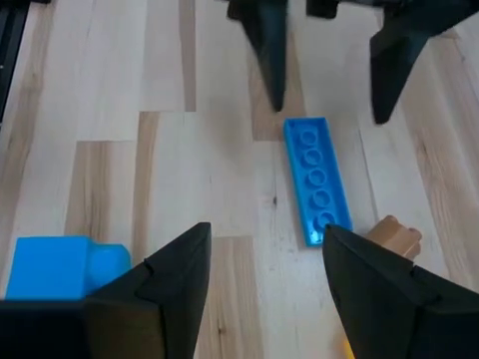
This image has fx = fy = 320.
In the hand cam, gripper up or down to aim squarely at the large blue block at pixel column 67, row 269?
down
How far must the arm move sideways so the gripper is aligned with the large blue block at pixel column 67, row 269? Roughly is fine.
10 centimeters to the left
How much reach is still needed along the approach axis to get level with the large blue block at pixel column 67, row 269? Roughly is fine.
about 5 centimeters
